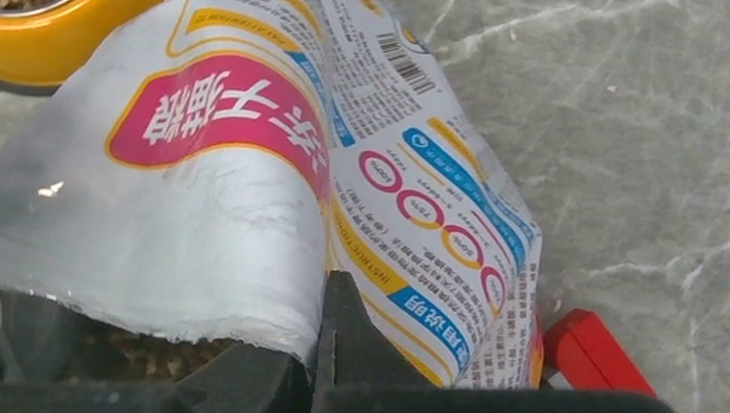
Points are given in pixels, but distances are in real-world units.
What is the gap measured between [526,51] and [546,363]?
21.0cm

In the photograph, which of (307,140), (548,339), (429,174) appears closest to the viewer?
(307,140)

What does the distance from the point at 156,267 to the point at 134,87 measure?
6.6 cm

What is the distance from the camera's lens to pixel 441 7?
1.420 ft

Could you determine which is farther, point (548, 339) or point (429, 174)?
point (548, 339)

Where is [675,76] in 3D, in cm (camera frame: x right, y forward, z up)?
(21.5, 43.2, 9.1)

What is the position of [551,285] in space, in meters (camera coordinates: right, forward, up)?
(0.124, 0.415, -0.053)

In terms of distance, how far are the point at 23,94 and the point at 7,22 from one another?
0.056m

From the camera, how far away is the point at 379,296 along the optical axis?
200 millimetres

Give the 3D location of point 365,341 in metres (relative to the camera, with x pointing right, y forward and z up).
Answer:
(0.000, 0.096, -0.021)

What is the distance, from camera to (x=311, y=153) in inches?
6.18

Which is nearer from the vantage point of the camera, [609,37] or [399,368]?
[399,368]

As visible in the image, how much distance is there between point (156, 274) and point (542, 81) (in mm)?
351

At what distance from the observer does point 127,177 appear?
16.0cm

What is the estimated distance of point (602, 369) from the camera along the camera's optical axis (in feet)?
1.241

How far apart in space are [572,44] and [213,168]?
13.90 inches

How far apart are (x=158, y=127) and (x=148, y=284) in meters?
0.048

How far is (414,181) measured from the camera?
241 millimetres

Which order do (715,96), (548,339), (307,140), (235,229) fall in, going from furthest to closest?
1. (715,96)
2. (548,339)
3. (307,140)
4. (235,229)

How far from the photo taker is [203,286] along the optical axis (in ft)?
0.425

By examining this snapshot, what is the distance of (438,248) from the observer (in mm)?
230

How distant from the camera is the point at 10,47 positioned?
1.283 feet

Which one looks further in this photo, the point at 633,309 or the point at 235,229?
the point at 633,309
